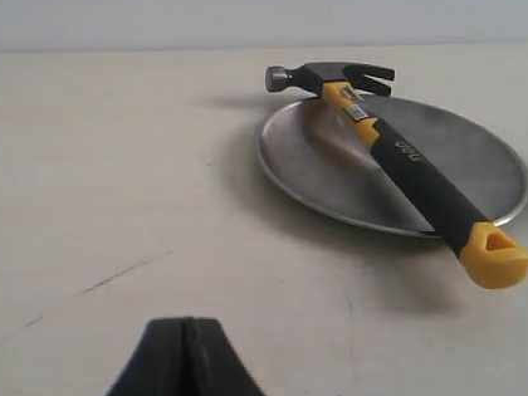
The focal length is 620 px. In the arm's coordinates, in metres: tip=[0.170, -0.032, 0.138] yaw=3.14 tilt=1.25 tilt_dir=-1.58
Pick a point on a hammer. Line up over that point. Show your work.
Hammer: at (494, 260)
Where the gripper would land: below the image
Error right in the image ≈ 0.174 m
Error up in the image ≈ 0.172 m
Image right, in the arm's axes = (cos(yaw), sin(yaw)) = (cos(3.14), sin(3.14)) = (-1.000, 0.002)
Image up, in the arm's axes = (-sin(yaw), cos(yaw)) = (-0.002, -1.000)
Move = error right × image right + error up × image up = 0.174 × (-1.000, 0.002) + 0.172 × (-0.002, -1.000) = (-0.174, -0.172) m
Target = tip + move = (0.170, -0.032) + (-0.174, -0.172) = (-0.004, -0.204) m
Length of the move = √((-0.174)² + (-0.172)²) = 0.245 m
Lined up to begin with (within 0.02 m)? 0.245 ≥ 0.02, so no
